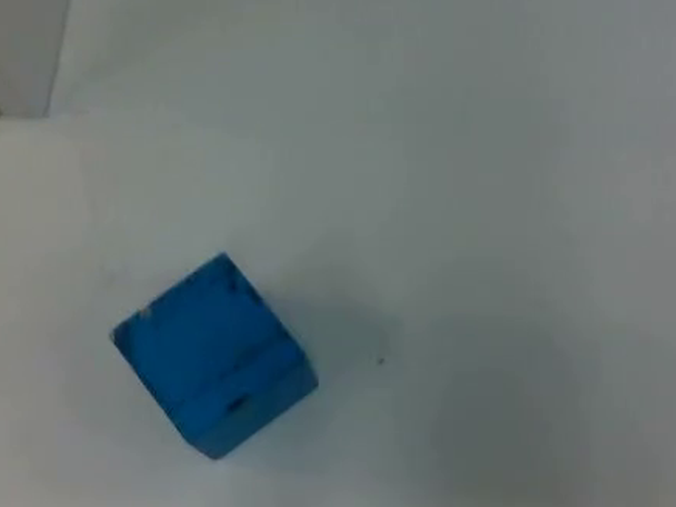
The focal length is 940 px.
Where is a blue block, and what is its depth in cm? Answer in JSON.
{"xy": [208, 347], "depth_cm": 31.4}
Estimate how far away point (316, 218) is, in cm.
37.6
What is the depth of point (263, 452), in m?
0.353
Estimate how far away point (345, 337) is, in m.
0.362
